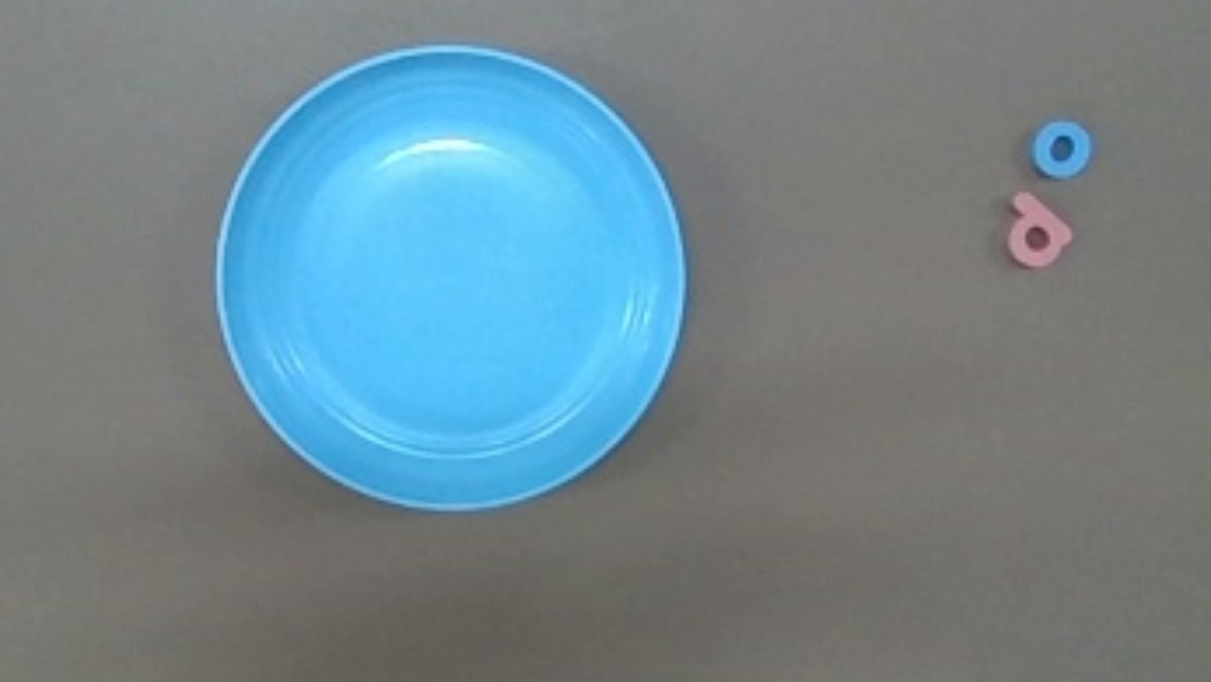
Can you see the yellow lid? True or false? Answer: False
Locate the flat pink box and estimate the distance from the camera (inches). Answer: No flat pink box in this image
